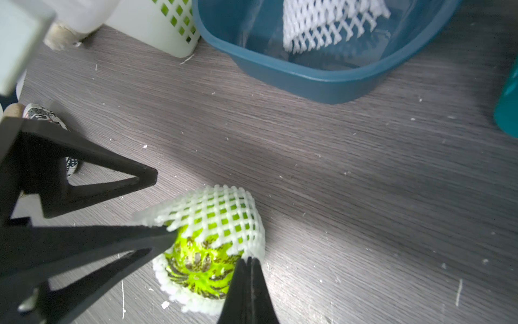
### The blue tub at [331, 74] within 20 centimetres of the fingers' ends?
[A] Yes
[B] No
A

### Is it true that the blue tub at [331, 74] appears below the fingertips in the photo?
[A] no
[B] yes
A

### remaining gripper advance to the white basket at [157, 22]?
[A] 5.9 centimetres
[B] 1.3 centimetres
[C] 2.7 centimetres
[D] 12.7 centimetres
D

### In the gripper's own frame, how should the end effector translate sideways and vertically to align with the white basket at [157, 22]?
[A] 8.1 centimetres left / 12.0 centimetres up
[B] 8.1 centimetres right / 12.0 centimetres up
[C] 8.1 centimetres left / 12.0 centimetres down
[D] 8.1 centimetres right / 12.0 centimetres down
A

